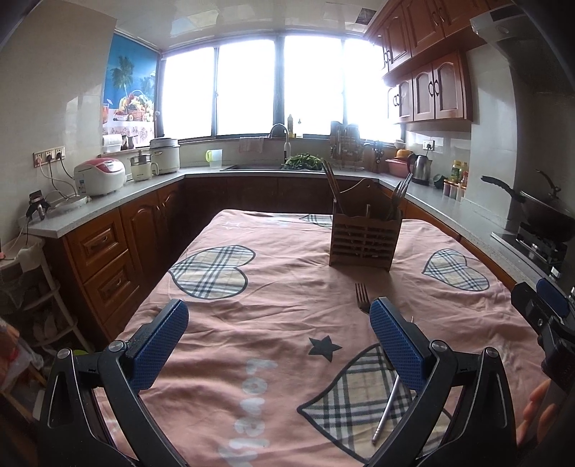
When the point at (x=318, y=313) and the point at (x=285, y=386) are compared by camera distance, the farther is the point at (x=318, y=313).
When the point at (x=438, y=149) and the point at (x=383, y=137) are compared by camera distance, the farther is the point at (x=383, y=137).
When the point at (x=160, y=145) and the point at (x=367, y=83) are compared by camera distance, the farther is the point at (x=367, y=83).
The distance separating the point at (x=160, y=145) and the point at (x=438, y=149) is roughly 2.19 m.
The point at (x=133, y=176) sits 1.32 m from the camera.
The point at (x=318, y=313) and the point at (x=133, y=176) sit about 1.57 m from each other.
